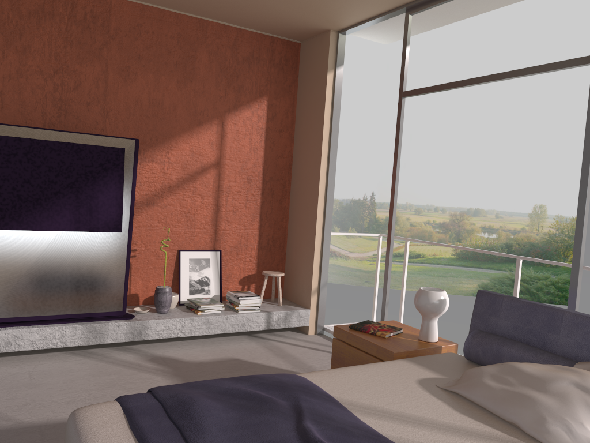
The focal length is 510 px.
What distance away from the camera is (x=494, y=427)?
2107mm

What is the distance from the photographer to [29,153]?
4.06 metres

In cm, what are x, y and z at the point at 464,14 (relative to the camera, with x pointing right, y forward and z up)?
(151, 453, 184)

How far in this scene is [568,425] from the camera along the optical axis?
6.48 feet

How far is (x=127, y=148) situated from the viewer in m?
4.45

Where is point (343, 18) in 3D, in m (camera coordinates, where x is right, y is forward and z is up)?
(0.46, 4.84, 1.93)

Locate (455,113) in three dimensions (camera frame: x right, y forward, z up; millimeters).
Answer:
(6682, 21276, 4498)

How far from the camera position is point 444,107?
21.3 m

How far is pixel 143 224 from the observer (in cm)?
497

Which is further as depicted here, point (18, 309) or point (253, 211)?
point (253, 211)

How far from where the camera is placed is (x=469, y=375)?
246 cm

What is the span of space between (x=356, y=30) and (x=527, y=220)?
1837cm

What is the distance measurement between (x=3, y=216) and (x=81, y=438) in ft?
9.08

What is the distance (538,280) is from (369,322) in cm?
1991

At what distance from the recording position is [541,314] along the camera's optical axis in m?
2.79

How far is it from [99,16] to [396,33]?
286 centimetres

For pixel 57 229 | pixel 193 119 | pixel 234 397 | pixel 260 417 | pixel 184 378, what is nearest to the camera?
pixel 260 417

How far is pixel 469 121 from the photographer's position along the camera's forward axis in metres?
21.2

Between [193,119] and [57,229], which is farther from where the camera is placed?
[193,119]

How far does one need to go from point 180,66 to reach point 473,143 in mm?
18381

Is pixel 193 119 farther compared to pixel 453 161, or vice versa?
pixel 453 161

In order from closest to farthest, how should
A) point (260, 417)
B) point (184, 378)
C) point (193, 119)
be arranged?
point (260, 417) → point (184, 378) → point (193, 119)

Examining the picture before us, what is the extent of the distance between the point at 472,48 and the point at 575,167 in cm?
642
